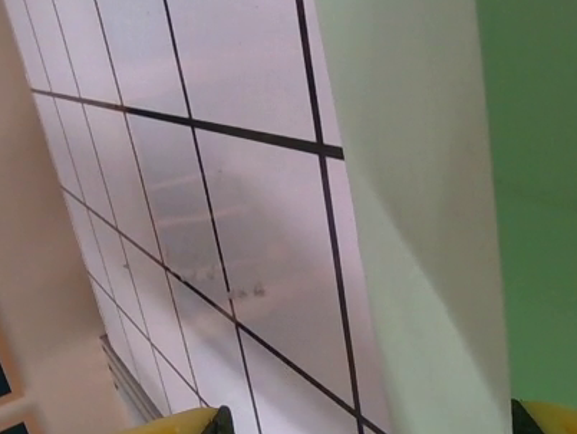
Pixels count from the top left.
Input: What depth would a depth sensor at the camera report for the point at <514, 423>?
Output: Roughly 8.3 centimeters.
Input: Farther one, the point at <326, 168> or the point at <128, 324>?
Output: The point at <128, 324> is farther.
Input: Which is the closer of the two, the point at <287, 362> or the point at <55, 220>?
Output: The point at <287, 362> is nearer the lens.
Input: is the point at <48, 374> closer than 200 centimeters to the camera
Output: Yes.
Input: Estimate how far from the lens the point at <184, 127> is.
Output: Close to 26.4 centimeters.
